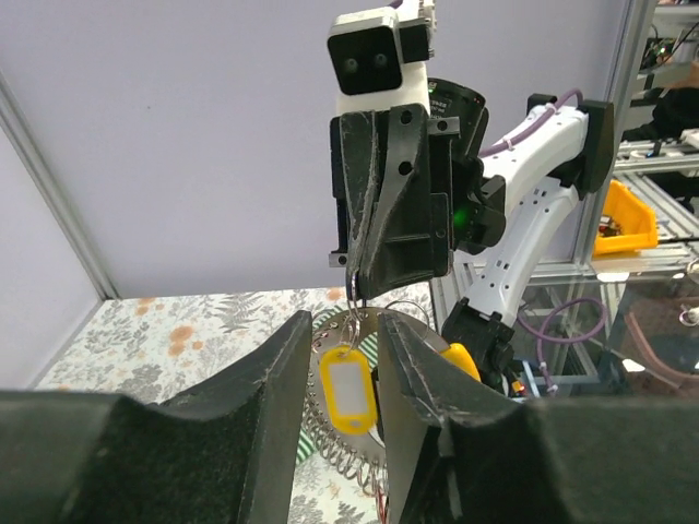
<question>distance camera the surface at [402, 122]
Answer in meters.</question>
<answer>~0.239 m</answer>
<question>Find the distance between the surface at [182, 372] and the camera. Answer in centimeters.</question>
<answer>~72.8 cm</answer>
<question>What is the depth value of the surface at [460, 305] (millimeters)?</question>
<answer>~556 mm</answer>
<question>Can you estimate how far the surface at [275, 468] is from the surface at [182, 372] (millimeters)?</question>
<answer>~710 mm</answer>
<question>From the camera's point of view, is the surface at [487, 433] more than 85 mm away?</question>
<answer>no</answer>
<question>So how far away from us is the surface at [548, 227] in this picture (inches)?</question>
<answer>~20.8 in</answer>
